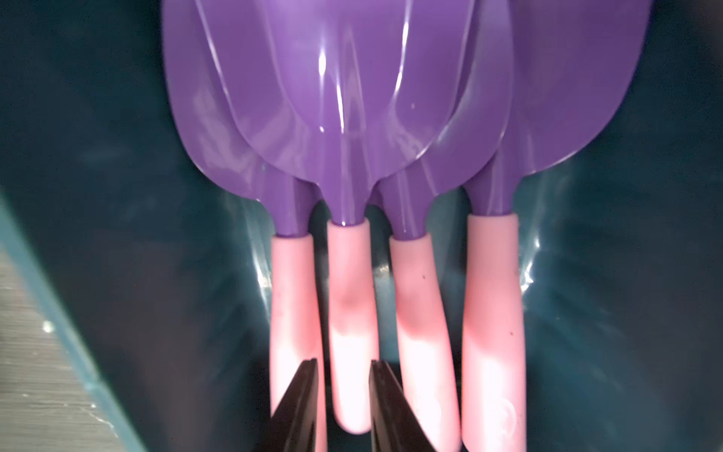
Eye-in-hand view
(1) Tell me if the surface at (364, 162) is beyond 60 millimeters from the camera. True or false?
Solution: True.
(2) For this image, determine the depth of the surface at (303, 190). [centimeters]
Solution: 8.8 centimeters.
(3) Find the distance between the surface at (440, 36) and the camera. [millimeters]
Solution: 69 millimeters.
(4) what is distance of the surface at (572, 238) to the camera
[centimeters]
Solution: 10.2 centimeters.
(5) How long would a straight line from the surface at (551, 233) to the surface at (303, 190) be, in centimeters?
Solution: 10.6 centimeters.
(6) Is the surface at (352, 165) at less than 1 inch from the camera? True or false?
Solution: False.
